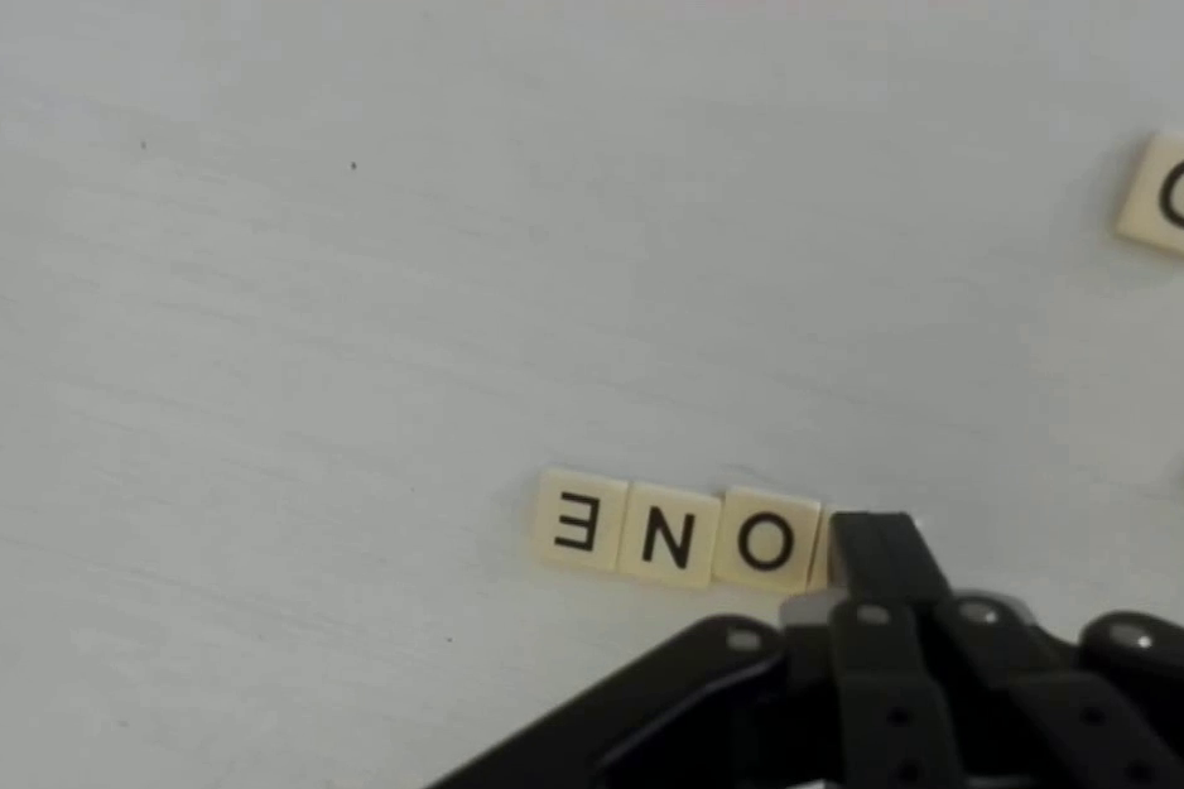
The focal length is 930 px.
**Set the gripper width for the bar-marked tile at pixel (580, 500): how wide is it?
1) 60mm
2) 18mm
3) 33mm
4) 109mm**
2

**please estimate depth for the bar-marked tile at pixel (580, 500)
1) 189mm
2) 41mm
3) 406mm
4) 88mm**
1

